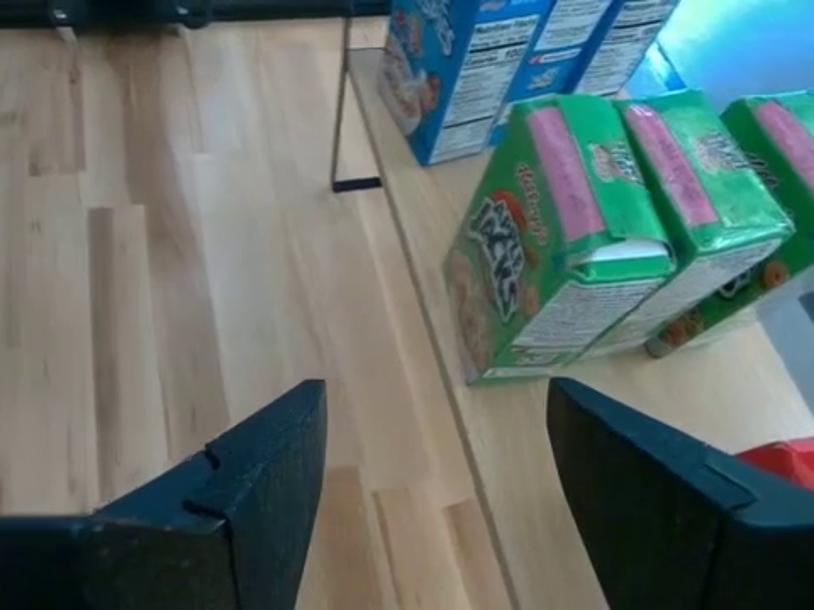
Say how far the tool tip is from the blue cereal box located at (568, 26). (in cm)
~24.4 cm

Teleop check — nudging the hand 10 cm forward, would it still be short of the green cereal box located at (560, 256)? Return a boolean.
False

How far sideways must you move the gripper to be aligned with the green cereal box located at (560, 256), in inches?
Right: 1.8 in

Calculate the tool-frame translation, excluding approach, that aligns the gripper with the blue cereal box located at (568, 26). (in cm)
Right: 7.9 cm and up: 9.1 cm

